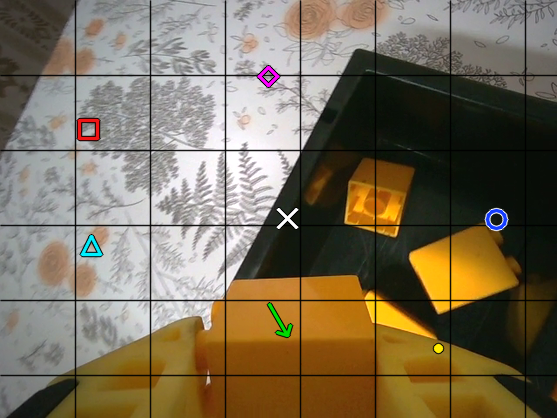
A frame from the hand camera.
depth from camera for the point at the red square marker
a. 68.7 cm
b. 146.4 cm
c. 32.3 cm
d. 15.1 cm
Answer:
c
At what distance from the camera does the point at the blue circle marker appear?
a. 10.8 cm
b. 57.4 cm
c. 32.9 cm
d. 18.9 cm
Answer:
d
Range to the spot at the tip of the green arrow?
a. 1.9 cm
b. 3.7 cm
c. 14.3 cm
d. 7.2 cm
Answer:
d
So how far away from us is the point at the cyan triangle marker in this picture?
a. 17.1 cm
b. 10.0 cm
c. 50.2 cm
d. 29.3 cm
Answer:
d
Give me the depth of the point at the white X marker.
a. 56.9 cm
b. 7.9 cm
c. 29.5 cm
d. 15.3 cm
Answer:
d
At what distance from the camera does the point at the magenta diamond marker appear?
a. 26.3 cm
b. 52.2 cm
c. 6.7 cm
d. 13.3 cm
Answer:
a
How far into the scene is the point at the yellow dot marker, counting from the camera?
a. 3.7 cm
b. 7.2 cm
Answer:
b
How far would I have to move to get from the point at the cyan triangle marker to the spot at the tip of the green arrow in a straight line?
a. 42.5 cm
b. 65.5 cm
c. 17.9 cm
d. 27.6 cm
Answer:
d
